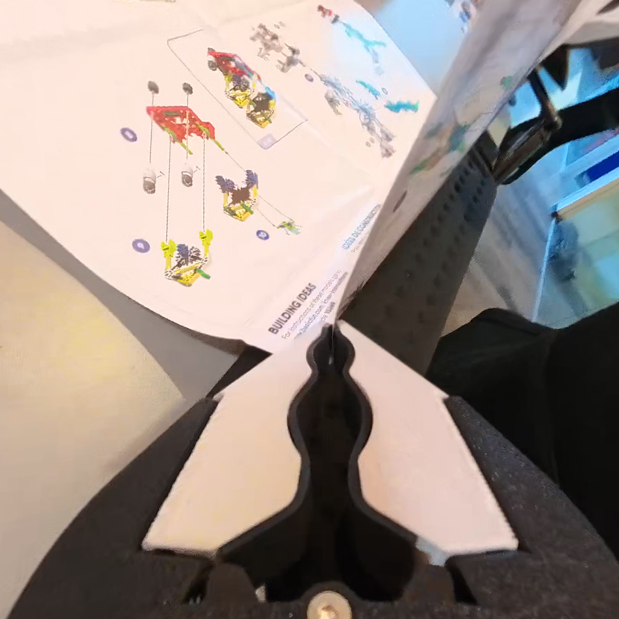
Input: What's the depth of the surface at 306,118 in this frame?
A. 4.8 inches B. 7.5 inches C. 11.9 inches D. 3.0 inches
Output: C
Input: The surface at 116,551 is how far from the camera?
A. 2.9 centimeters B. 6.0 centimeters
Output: B
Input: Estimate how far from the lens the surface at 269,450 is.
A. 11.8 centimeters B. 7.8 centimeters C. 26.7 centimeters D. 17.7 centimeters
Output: B
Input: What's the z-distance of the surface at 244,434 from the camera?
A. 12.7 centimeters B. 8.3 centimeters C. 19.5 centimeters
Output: B
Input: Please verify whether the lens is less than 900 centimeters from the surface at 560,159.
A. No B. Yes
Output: B
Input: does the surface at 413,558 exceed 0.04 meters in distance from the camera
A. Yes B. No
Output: A
